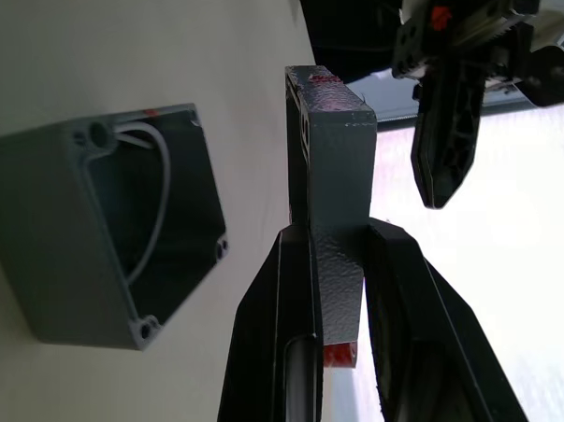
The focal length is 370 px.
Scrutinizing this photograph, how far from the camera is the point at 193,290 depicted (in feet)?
0.496

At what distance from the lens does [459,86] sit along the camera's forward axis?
184 millimetres

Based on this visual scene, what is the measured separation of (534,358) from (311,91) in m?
0.966

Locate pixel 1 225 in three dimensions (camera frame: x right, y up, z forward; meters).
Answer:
(-0.089, -0.005, 0.114)

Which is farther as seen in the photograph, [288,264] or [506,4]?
[506,4]

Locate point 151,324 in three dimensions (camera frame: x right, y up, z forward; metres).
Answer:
(-0.044, -0.039, 0.123)

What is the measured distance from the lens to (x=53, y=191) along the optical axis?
0.348ft

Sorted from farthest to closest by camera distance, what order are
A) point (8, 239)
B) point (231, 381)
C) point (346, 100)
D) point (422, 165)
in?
point (422, 165) → point (8, 239) → point (346, 100) → point (231, 381)

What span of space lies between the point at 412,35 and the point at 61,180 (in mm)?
184

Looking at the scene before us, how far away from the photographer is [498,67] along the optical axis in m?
0.178

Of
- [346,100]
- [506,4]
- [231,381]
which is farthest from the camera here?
[506,4]

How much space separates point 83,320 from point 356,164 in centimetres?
10.1

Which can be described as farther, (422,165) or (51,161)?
(422,165)

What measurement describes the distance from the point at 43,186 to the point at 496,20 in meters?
0.183

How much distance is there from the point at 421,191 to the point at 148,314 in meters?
0.153

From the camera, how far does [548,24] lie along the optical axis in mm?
204

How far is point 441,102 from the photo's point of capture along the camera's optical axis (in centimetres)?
18.6

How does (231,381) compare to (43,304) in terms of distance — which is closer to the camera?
(231,381)

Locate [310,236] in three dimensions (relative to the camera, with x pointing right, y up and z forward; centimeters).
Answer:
(0.7, -0.6, 9.0)

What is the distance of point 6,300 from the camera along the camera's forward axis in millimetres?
118

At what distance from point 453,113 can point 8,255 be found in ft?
0.653

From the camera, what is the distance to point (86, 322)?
0.390ft

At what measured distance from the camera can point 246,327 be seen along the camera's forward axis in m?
0.064
